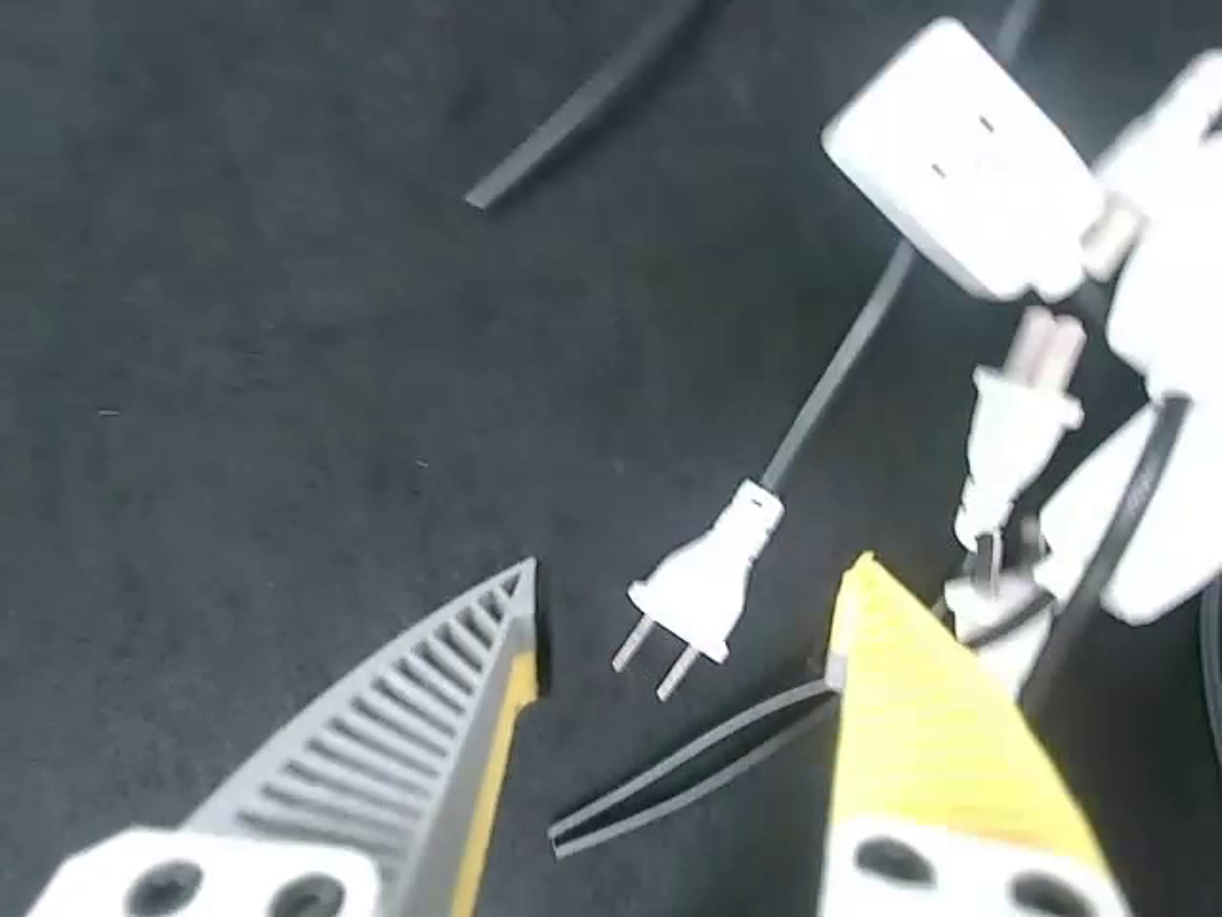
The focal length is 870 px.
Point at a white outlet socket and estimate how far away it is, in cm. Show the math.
Pixel: (961, 161)
Edges: (876, 74), (1082, 279)
Size in pixels = sqrt((1082 - 876)^2 + (279 - 74)^2) = 291 px
Real size: about 5.7 cm
Depth = focal length * real size / size in pixels = 870 * 5.7 / 291 = 17.0 cm
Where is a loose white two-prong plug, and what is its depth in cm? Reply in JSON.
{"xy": [695, 598], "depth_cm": 19.3}
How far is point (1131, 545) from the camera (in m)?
0.173
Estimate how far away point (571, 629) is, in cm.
20.8
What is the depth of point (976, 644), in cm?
19.0
